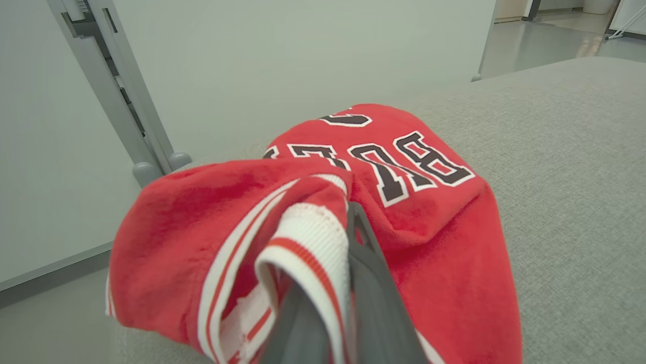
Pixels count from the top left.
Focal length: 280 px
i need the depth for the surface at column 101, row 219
About 57.1 cm
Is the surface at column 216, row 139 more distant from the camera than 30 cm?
Yes
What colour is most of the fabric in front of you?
Most of the fabric is red.
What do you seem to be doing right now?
I seem to be gripping a garment by its striped trim, perhaps to move or fold it.
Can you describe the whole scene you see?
A red garment with white striped trim and dark, white-edged lettering lies bunched up on a grey surface, with my dark gripper at its near edge. Behind it are pale panels with grey framing. At the upper right, part of a shiny floor is visible.
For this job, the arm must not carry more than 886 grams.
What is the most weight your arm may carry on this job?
886 grams.
